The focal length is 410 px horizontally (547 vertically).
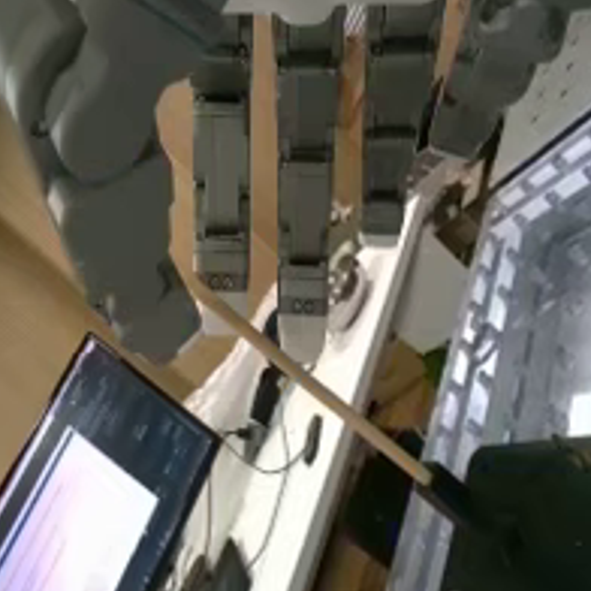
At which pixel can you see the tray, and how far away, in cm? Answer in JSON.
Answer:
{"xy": [474, 345], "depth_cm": 27.6}

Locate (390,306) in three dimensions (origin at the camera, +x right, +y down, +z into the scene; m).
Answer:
(0.145, 0.012, 0.637)

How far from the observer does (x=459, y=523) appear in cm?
17.5

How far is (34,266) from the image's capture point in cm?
237.0

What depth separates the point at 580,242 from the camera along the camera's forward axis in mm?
238

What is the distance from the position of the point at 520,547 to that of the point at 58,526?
0.827 m

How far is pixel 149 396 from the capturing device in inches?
32.54

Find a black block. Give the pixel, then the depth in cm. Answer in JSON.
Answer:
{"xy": [520, 547], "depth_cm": 17.0}

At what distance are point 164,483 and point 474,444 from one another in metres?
0.698

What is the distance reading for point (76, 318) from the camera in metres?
2.398

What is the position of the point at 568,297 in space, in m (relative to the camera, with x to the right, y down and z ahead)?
(0.146, 0.001, 0.225)

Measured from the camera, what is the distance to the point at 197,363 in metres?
2.444

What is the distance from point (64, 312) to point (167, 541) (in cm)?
198.0

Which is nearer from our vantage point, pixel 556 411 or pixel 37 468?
pixel 556 411

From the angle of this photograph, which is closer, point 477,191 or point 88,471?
point 88,471

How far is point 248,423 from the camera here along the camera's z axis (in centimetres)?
95.4

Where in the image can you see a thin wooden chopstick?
(336, 408)

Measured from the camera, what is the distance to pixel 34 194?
2.385 m

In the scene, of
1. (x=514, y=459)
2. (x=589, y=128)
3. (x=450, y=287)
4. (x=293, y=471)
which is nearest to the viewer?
(x=514, y=459)

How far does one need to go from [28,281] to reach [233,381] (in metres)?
2.010
